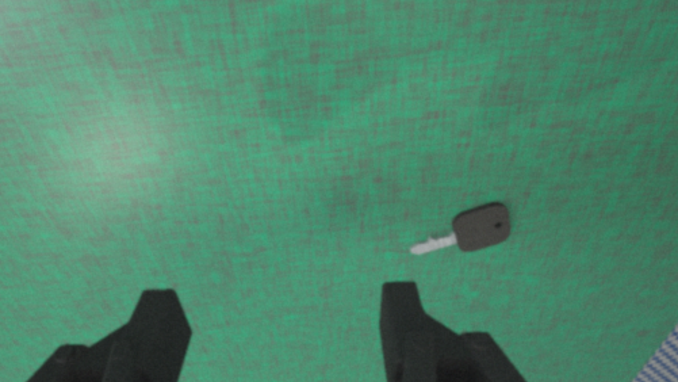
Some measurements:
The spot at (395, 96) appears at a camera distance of 15.5 cm.
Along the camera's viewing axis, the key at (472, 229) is 19.6 cm out.
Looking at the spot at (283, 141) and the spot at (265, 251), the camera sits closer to the spot at (283, 141).
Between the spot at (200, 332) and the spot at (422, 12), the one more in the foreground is the spot at (422, 12).
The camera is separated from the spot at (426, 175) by 17.8 cm.
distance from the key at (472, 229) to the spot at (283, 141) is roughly 10.4 cm
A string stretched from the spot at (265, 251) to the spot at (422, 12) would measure 13.0 cm.
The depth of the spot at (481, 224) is 19.4 cm.
